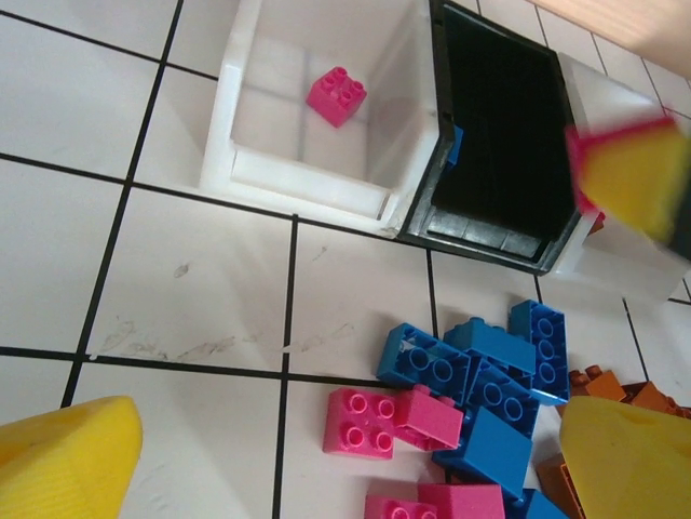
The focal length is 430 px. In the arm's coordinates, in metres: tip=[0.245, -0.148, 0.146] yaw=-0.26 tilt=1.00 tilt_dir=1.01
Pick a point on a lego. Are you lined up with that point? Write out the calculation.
Lego: at (337, 96)
Going straight down, the gripper lands at: (231, 451)
Gap right in the image ≈ 0.044 m
Gap up in the image ≈ 0.237 m
Image right, in the arm's axes = (cos(yaw), sin(yaw)) = (cos(-0.26), sin(-0.26)) = (0.966, -0.257)
Image up, in the arm's axes = (-sin(yaw), cos(yaw)) = (0.257, 0.966)
Move = gap right × image right + gap up × image up = 0.044 × (0.966, -0.257) + 0.237 × (0.257, 0.966) = (0.103, 0.218) m
Goal = tip + move = (0.245, -0.148) + (0.103, 0.218) = (0.348, 0.070) m
Length of the move = √(0.103² + 0.218²) = 0.241 m
Lined up (within 0.02 m)? 0.241 ≥ 0.02, so no
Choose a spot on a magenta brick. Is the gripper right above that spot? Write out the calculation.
Magenta brick: at (469, 502)
Going straight down, the gripper lands at: (231, 451)
Gap right in the image ≈ 0.112 m
Gap up in the image ≈ -0.022 m
Image right, in the arm's axes = (cos(yaw), sin(yaw)) = (cos(-0.26), sin(-0.26)) = (0.966, -0.257)
Image up, in the arm's axes = (-sin(yaw), cos(yaw)) = (0.257, 0.966)
Move = gap right × image right + gap up × image up = 0.112 × (0.966, -0.257) + (-0.022) × (0.257, 0.966) = (0.103, -0.050) m
Goal = tip + move = (0.245, -0.148) + (0.103, -0.050) = (0.348, -0.198) m
Length of the move = √(0.103² + (-0.050)²) = 0.114 m
Lined up (within 0.02 m)? 0.114 ≥ 0.02, so no
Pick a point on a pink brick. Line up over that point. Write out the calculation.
Pink brick: at (358, 415)
Going straight down, the gripper lands at: (231, 451)
Gap right in the image ≈ 0.058 m
Gap up in the image ≈ 0.018 m
Image right, in the arm's axes = (cos(yaw), sin(yaw)) = (cos(-0.26), sin(-0.26)) = (0.966, -0.257)
Image up, in the arm's axes = (-sin(yaw), cos(yaw)) = (0.257, 0.966)
Move = gap right × image right + gap up × image up = 0.058 × (0.966, -0.257) + 0.018 × (0.257, 0.966) = (0.061, 0.002) m
Goal = tip + move = (0.245, -0.148) + (0.061, 0.002) = (0.306, -0.146) m
Length of the move = √(0.061² + 0.002²) = 0.061 m
Lined up already (within 0.02 m)? 0.061 ≥ 0.02, so no
